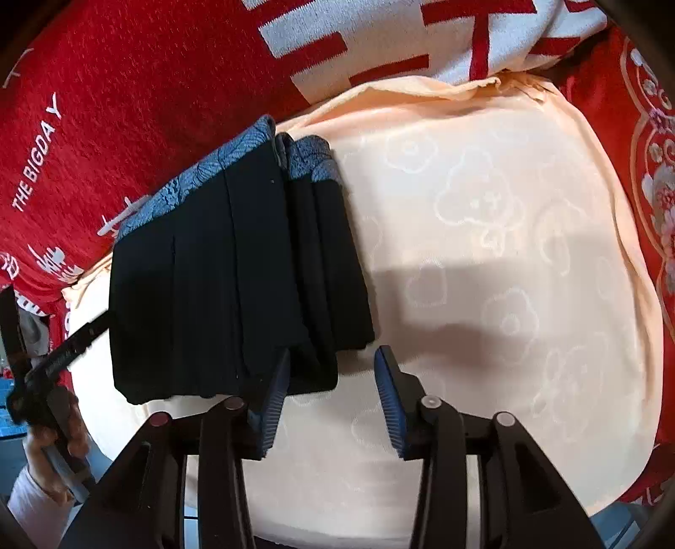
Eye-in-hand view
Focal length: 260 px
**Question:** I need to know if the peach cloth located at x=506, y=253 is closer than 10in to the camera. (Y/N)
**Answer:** Y

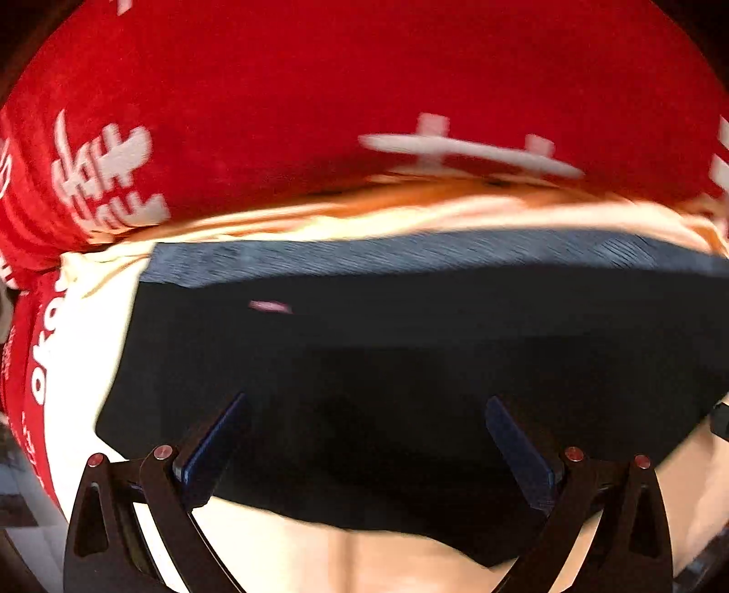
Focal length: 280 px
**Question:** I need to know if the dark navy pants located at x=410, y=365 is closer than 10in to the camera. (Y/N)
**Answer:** Y

